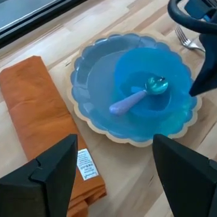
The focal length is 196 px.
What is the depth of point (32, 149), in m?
0.26
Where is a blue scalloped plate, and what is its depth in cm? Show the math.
Position in the image: (88, 72)
Opposite edges: (70, 76), (200, 103)
Size in pixels = sqrt((200 - 70)^2 + (103 - 76)^2) = 133 px
Physical size: about 22.6 cm
Distance = focal length * physical size / size in pixels = 196 * 22.6 / 133 = 33.3 cm
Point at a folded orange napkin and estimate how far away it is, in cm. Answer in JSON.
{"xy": [34, 114], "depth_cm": 28.0}
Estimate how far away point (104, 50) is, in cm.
36.2
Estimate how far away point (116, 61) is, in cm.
35.8
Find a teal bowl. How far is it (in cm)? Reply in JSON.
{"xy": [137, 64], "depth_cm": 35.4}
